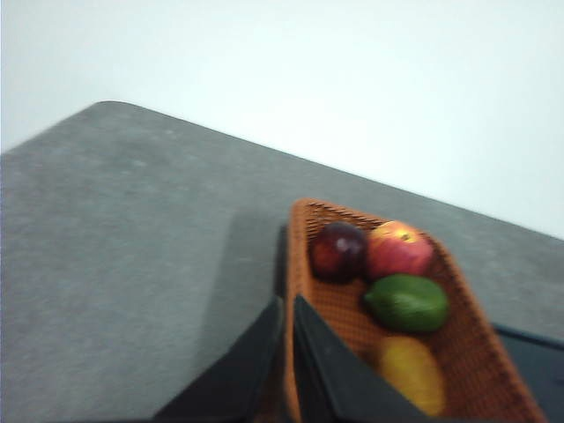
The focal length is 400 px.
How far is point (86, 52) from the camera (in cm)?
64.7
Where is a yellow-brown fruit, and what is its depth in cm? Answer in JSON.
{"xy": [410, 374], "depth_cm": 29.6}
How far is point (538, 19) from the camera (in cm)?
63.3
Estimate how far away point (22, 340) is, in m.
0.274
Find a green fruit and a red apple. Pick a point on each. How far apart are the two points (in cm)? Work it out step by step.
Green fruit: pixel (408, 302), depth ≈ 37.5 cm
Red apple: pixel (398, 249), depth ≈ 41.6 cm
Gap across the image ≈ 4.6 cm
Depth gap = 41.6 - 37.5 = 4.1 cm
Total distance = √(gap across the image² + depth gap²) = √(4.6² + 4.1²) = 6.2 cm
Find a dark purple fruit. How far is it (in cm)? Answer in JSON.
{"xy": [337, 252], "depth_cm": 40.6}
